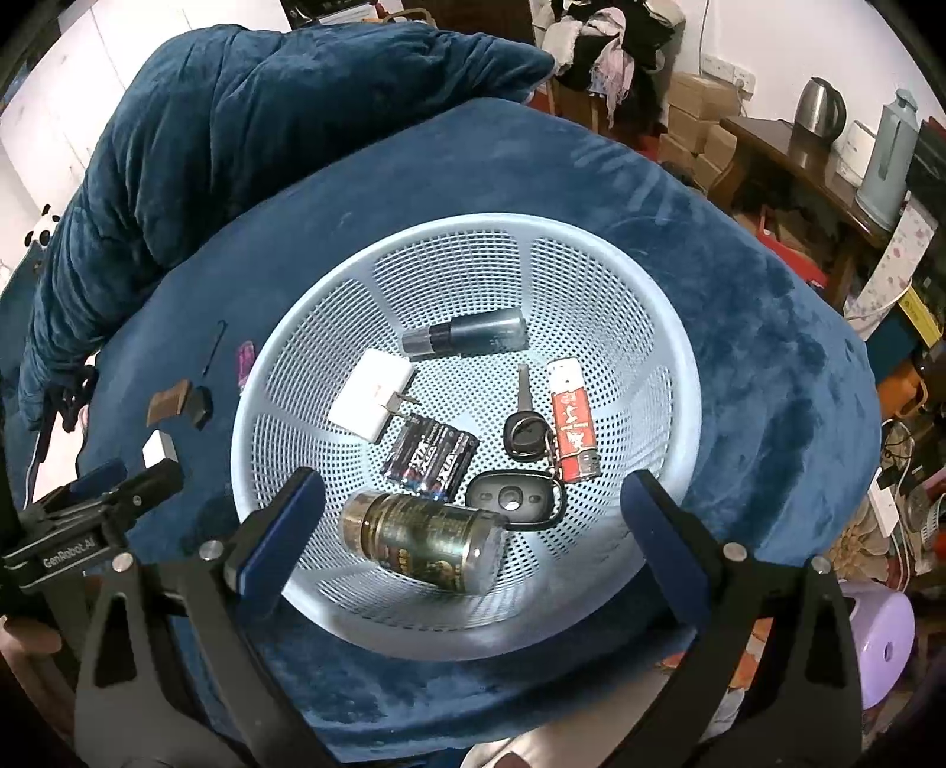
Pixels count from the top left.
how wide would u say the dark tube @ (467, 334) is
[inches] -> 1.2
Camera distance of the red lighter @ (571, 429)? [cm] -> 21.0
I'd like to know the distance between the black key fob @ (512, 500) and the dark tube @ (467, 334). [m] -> 0.118
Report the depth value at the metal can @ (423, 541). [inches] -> 6.4
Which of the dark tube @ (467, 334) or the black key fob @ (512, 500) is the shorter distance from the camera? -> black key fob
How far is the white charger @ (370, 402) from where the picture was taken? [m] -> 0.252
